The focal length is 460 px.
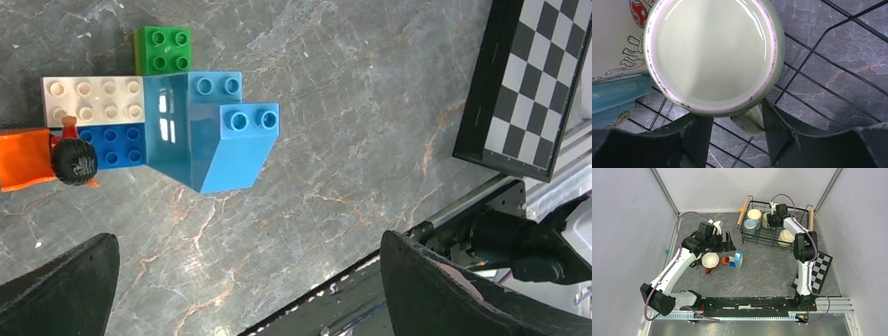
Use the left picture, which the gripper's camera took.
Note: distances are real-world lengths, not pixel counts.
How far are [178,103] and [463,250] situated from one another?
1.481 feet

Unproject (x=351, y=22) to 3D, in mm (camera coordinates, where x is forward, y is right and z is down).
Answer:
(437, 51, -136)

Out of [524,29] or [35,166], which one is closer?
[35,166]

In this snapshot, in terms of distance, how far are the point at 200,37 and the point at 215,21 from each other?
1.8 centimetres

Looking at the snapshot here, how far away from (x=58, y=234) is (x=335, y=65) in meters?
0.280

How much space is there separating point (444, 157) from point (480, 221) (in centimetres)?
9.9

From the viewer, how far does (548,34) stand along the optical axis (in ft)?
1.829

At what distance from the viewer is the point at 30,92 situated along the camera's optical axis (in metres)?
0.289

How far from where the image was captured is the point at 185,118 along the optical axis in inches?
9.47

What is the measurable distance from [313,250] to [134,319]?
0.184 meters

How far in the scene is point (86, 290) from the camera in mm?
113

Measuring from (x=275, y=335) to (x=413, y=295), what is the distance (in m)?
0.355

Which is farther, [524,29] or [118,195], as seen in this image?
[524,29]

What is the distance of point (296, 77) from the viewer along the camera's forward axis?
0.411m

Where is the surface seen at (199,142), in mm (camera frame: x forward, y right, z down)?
(230, -50, -13)

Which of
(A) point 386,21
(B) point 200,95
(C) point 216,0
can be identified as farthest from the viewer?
(A) point 386,21

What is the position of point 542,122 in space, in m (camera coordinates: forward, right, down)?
(0.583, 0.298, -0.054)

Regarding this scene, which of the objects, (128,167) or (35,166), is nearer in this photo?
(35,166)

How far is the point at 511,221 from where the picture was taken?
55.6 centimetres

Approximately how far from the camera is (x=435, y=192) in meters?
0.550

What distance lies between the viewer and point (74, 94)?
0.915 feet

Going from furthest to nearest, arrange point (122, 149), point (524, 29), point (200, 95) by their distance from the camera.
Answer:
point (524, 29) → point (122, 149) → point (200, 95)

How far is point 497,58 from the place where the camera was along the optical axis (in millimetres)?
531
